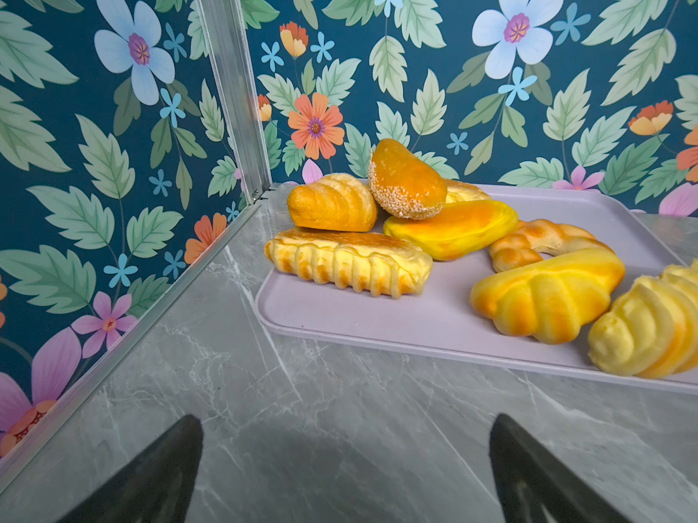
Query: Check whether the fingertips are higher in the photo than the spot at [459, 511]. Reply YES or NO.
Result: YES
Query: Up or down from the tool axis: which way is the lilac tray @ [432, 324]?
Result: down
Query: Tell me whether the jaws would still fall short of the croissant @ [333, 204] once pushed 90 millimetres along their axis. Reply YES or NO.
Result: YES
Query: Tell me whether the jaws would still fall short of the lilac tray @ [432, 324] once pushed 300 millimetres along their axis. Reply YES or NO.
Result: NO
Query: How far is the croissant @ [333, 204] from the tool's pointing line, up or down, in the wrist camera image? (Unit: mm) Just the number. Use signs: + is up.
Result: 11
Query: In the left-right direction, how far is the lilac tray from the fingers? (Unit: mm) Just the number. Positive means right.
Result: 73
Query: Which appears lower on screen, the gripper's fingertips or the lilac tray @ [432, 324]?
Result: the gripper's fingertips
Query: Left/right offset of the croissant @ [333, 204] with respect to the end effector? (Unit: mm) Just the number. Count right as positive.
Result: -11
